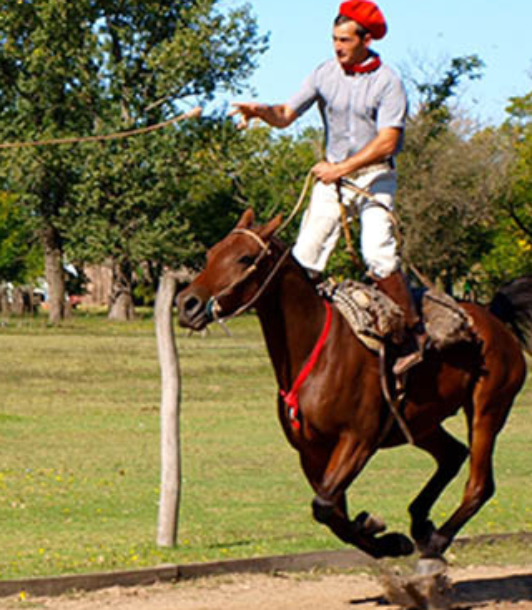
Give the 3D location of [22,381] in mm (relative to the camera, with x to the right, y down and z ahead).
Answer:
(-5910, 1849, 42132)

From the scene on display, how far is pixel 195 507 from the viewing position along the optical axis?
19.6 m

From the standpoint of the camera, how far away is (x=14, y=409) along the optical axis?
114 ft

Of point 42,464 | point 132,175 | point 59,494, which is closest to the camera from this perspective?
point 59,494

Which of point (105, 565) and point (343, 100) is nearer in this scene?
point (343, 100)

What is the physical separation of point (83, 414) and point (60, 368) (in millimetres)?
12135

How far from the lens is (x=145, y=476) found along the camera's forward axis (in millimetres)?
22979

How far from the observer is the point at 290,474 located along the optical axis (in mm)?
23560

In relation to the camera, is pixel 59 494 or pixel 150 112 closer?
pixel 59 494

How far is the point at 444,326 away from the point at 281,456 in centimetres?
1386

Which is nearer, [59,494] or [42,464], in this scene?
[59,494]

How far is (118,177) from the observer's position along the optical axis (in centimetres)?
7906

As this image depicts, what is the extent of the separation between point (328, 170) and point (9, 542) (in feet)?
20.7

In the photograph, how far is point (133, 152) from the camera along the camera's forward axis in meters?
77.9

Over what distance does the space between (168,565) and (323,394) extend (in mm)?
3279

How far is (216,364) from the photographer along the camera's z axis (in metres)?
50.4

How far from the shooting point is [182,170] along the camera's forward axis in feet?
260

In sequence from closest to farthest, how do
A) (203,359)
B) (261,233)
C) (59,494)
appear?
(261,233)
(59,494)
(203,359)

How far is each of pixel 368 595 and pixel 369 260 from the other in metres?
2.77

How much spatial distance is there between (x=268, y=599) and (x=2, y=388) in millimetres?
27749

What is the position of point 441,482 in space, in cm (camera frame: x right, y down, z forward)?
(131, 133, 1307)

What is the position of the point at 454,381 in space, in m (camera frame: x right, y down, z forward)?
(1.36, 0.55, 12.71)

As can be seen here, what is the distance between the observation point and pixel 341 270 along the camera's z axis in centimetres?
7011
